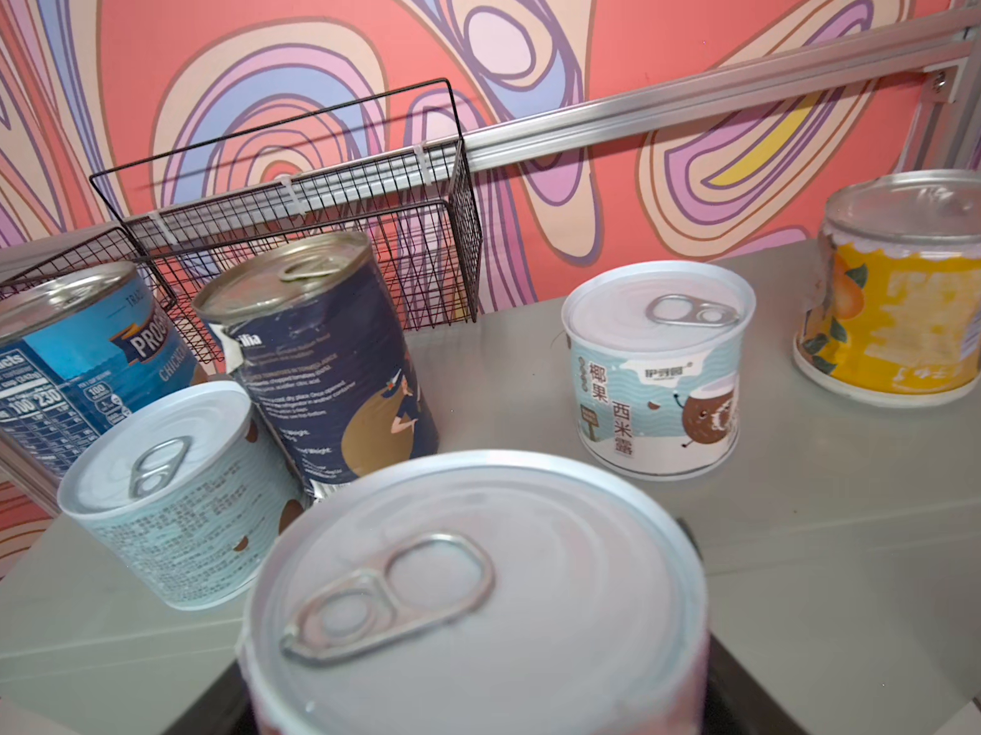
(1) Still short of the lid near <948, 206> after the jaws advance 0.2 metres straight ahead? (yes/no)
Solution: No
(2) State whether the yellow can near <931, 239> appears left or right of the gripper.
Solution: Right
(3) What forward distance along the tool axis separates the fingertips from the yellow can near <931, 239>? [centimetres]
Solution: 8.7 centimetres
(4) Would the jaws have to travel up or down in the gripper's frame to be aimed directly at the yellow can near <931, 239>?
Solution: Up
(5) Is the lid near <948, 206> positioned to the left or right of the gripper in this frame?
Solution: Right
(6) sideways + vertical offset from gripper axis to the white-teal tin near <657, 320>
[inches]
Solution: Right by 2.8 inches and up by 1.2 inches
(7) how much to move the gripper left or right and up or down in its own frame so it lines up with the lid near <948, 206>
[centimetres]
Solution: Right by 17.7 centimetres and up by 6.9 centimetres
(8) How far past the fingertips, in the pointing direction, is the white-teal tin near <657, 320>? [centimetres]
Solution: 9.5 centimetres
